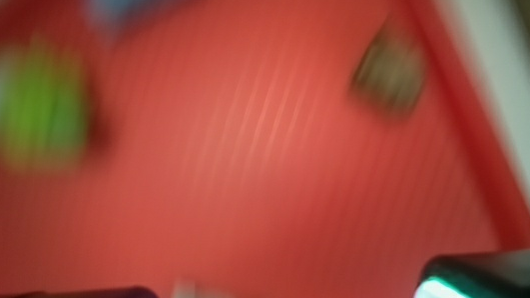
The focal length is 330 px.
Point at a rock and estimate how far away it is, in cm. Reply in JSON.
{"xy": [388, 71], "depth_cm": 17.4}
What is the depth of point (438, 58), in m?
0.181
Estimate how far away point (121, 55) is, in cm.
18.2
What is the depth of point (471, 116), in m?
0.183
